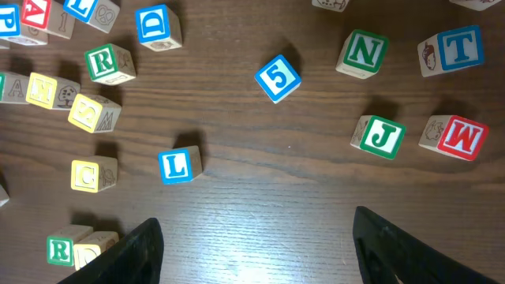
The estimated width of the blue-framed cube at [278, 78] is 0.03 meters.
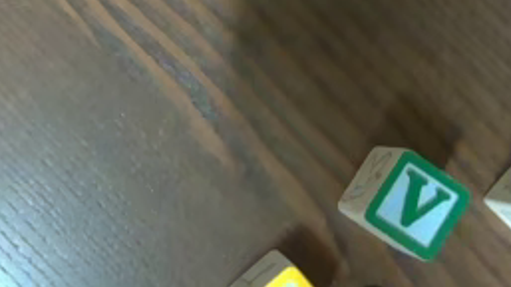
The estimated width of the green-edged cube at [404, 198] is 0.04 meters.
